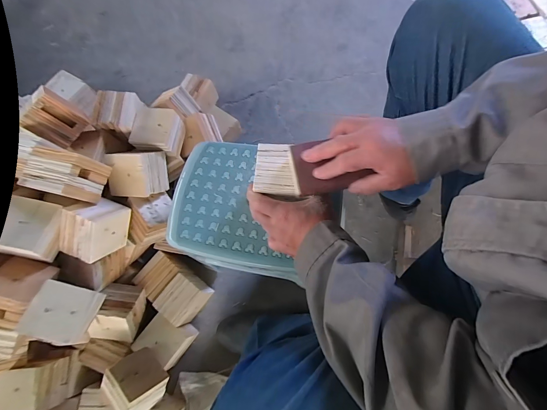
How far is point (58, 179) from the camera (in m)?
0.534
